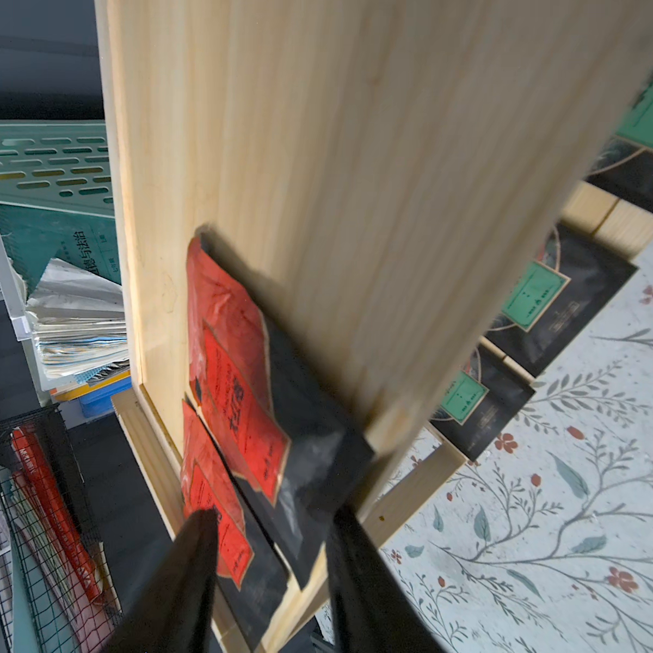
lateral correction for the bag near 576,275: right
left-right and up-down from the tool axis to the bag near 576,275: right by 6.3 inches; up by 0.8 inches
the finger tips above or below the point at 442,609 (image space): above
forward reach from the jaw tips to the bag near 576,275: 4.8 inches
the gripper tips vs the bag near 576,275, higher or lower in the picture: lower
